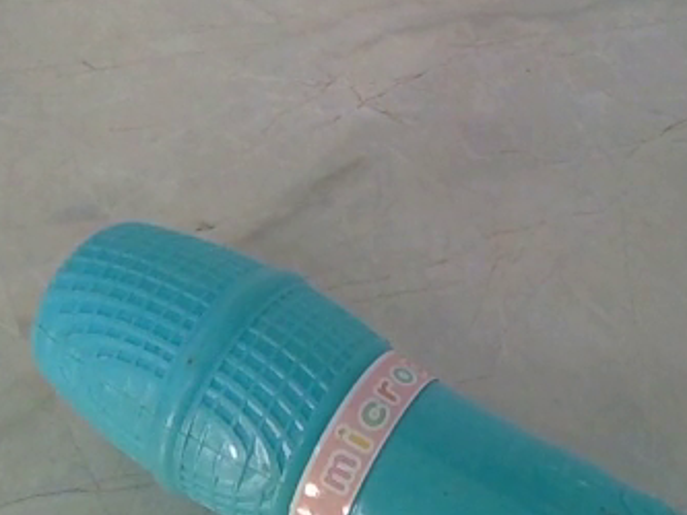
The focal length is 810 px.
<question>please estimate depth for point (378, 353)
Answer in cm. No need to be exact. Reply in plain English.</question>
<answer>Point (378, 353) has a depth from the camera of 14 cm.</answer>
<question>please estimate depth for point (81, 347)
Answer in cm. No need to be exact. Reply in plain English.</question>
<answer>Point (81, 347) has a depth from the camera of 15 cm.</answer>
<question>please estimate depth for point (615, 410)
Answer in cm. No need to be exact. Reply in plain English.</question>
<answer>Point (615, 410) has a depth from the camera of 17 cm.</answer>
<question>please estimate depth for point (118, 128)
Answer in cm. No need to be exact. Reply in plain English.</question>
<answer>Point (118, 128) has a depth from the camera of 23 cm.</answer>
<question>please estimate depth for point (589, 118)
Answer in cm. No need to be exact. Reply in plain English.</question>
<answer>Point (589, 118) has a depth from the camera of 22 cm.</answer>
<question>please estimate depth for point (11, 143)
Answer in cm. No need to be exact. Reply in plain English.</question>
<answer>Point (11, 143) has a depth from the camera of 23 cm.</answer>
